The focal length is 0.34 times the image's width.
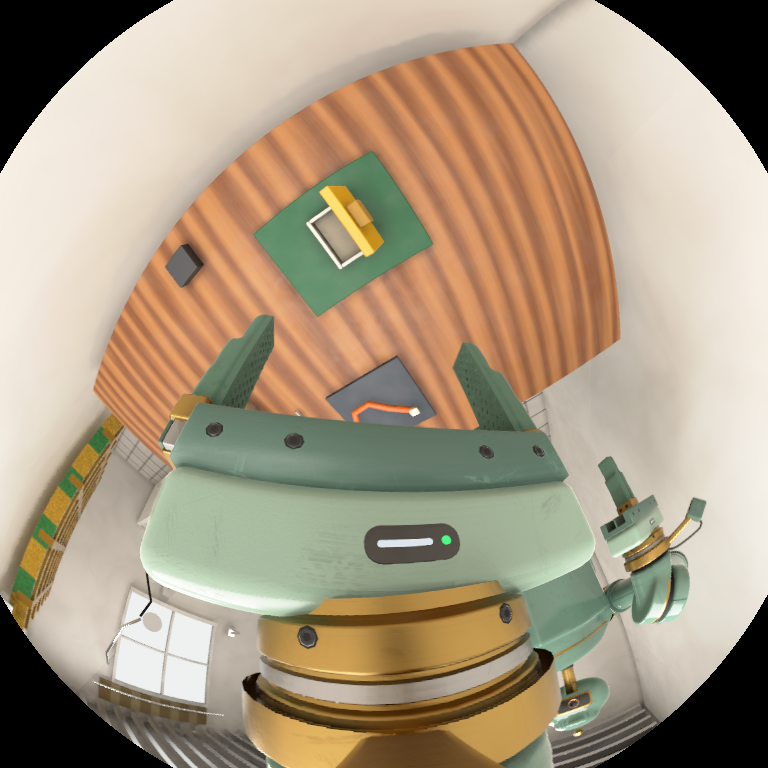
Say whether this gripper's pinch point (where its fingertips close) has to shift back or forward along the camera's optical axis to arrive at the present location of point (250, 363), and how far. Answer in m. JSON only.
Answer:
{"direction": "back", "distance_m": 0.047}

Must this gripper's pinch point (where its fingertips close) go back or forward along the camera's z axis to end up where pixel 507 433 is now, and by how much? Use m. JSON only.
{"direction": "back", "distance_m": 0.075}

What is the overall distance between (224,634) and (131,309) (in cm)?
341.2

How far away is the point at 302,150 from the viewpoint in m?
0.244

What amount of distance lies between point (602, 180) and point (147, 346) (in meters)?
0.988

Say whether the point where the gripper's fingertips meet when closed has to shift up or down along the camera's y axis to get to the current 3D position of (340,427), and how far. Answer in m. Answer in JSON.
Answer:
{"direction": "down", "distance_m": 0.035}

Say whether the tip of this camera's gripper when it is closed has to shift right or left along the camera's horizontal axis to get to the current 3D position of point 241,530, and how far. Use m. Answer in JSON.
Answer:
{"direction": "left", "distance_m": 0.017}

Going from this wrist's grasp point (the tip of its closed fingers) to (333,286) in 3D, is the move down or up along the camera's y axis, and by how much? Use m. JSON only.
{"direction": "up", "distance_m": 0.114}

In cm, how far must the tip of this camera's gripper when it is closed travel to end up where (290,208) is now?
27.6

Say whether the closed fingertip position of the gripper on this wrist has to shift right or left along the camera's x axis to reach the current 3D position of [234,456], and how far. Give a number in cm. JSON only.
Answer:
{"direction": "left", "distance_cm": 2.5}

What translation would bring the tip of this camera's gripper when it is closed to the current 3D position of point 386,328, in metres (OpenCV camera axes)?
(0.012, -0.062, 0.252)

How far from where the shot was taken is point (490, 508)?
52mm

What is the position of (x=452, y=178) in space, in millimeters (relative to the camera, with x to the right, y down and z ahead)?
(95, -285, 280)

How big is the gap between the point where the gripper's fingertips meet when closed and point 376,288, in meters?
0.245

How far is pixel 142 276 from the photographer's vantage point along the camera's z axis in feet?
0.982

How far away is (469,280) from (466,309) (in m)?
0.047

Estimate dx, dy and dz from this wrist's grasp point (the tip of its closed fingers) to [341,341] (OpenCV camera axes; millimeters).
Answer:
(-59, -43, 259)

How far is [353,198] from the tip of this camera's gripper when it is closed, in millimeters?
228

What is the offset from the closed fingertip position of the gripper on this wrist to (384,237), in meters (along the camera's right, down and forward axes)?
(0.009, -0.174, 0.169)

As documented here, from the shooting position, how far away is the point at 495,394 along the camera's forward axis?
11.6 cm
